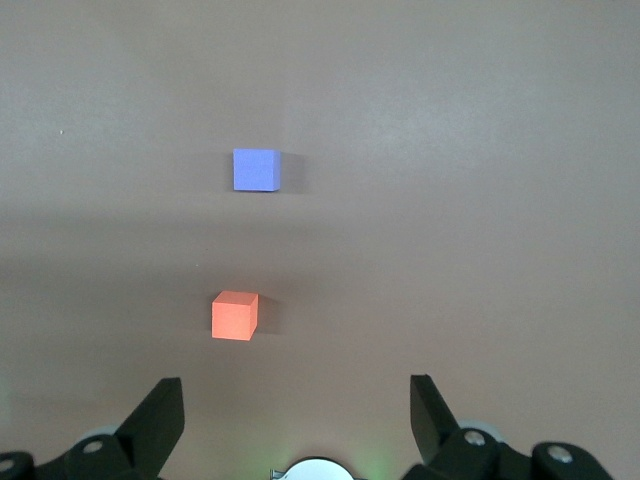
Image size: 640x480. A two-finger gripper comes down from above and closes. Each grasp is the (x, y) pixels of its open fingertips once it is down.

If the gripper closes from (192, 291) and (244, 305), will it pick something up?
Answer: No

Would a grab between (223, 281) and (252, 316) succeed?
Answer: No

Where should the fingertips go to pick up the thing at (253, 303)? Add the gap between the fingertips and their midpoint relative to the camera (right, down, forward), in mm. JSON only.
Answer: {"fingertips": [[211, 304], [263, 316]], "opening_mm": 90, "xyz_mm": [-142, 114, 644]}

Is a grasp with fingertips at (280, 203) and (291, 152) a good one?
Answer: No

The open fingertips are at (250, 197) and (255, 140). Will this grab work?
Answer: Yes

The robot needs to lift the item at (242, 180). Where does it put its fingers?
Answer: [[241, 192], [279, 147]]

